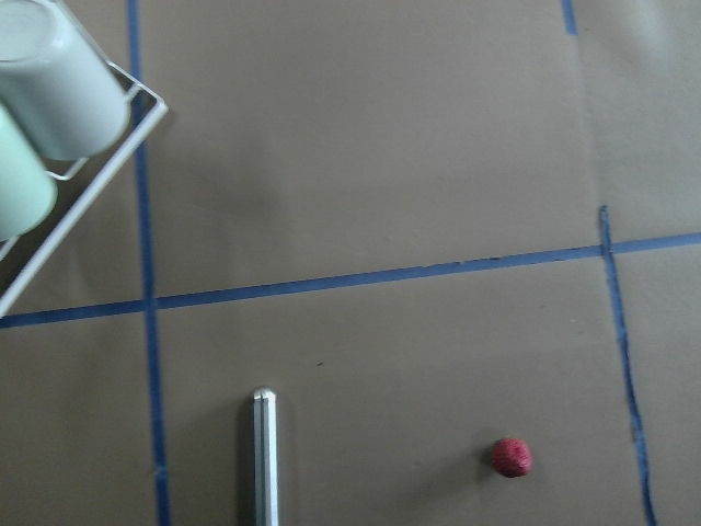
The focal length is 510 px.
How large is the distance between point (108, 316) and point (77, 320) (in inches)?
1.00

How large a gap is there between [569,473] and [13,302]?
0.48m

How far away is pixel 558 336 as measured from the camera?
1.443 feet

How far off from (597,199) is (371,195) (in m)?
0.20

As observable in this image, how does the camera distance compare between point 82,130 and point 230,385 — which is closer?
point 82,130

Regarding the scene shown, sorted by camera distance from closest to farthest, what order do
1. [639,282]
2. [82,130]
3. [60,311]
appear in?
1. [82,130]
2. [60,311]
3. [639,282]

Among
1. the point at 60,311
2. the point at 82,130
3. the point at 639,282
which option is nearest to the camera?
the point at 82,130

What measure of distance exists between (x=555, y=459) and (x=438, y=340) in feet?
0.46

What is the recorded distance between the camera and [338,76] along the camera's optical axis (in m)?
0.46

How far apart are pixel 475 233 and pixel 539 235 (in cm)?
5.7

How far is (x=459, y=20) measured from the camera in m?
0.47

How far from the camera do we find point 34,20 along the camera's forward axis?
0.30 m

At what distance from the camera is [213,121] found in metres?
0.44

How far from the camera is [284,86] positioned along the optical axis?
45.1 centimetres

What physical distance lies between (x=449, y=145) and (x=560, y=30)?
157mm

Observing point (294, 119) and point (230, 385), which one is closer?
point (230, 385)

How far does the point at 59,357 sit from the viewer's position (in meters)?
0.41

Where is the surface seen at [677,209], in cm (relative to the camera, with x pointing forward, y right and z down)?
(46.1, 29.6, -5.1)

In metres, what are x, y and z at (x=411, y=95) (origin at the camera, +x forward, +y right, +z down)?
(0.457, 0.054, -0.153)

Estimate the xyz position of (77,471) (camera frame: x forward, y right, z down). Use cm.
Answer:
(40.2, -21.7, 16.3)

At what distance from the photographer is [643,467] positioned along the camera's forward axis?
0.43m

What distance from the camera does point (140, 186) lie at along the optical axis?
43.3 cm

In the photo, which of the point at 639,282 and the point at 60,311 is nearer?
the point at 60,311
